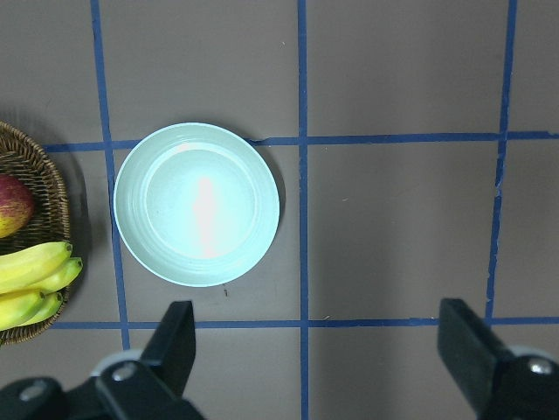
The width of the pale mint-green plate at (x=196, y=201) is 19.6 centimeters.
